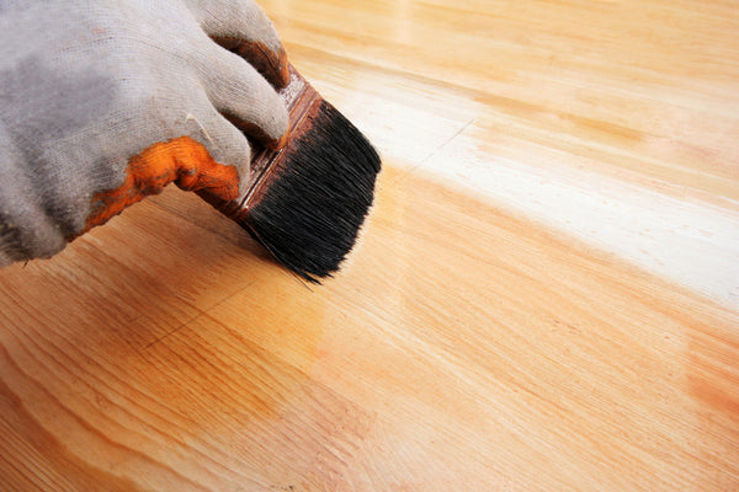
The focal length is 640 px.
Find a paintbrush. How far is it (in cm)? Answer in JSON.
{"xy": [308, 186], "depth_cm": 30.4}
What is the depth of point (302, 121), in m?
0.311
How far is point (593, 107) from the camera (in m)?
0.397
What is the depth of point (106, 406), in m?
0.250
